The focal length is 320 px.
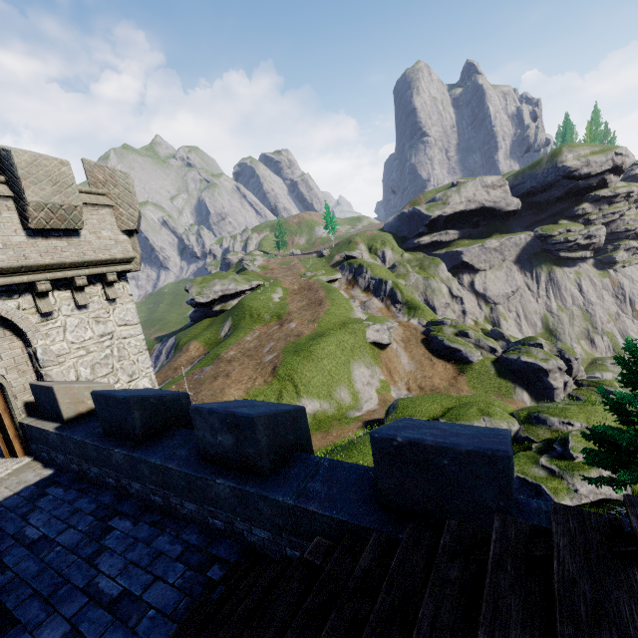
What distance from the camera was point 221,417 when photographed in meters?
4.65

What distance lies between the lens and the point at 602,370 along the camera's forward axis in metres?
55.7

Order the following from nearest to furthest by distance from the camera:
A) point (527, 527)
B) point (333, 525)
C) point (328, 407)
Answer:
point (527, 527) → point (333, 525) → point (328, 407)

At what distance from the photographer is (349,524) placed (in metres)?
3.60

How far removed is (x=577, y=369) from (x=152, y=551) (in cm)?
4062

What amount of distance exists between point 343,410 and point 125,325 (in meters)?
23.9

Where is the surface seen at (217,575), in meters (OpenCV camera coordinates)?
(-1.38, 3.50, 4.34)

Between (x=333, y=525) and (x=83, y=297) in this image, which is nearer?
(x=333, y=525)

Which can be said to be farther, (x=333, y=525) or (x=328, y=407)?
(x=328, y=407)

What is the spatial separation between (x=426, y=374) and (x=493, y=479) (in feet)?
120

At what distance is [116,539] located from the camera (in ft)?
17.2

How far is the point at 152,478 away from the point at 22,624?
6.77ft

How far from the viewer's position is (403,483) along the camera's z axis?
346 centimetres

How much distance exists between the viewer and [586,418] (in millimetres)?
20891

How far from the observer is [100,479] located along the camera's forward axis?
6.68 m

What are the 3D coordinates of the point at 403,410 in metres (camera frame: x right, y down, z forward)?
(6.77, 7.34, 25.66)

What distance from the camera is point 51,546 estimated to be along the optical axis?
532 cm

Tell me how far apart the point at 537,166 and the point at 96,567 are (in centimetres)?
8654

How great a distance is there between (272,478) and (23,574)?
4.17 meters

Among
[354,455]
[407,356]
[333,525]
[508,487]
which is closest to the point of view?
[508,487]

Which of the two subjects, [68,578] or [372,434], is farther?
[68,578]

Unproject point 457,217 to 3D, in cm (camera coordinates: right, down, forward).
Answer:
(2916, -2137, 6738)

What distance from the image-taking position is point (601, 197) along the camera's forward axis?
6350 centimetres
